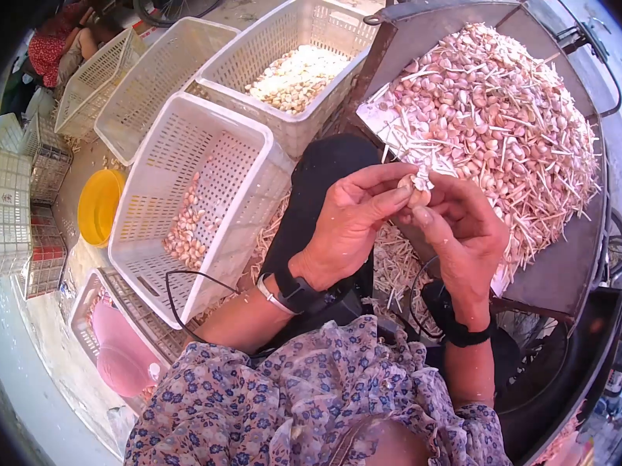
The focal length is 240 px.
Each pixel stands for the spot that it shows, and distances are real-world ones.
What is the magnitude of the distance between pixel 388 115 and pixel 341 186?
1.052ft

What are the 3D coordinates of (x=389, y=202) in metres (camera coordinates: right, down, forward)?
(0.066, -0.027, 0.192)

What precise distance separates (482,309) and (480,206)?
0.316 feet

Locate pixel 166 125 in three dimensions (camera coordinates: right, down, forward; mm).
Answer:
(-401, -299, 521)

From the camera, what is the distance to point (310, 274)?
0.224 meters

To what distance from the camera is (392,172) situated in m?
0.199

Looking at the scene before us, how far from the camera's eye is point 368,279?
14.51 inches

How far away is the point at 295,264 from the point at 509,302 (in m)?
0.538

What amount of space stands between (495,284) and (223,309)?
577mm

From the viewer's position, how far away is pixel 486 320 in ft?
0.577

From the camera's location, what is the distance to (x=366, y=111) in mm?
424

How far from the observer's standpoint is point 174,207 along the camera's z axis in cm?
76.3

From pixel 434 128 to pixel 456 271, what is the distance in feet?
1.280

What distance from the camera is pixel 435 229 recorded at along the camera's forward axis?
0.543 ft

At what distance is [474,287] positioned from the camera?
0.525 ft

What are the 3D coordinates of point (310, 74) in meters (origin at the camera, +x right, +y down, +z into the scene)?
(-0.010, -0.579, 0.732)

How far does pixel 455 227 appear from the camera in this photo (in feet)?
0.664

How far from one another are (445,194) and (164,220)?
2.758 feet
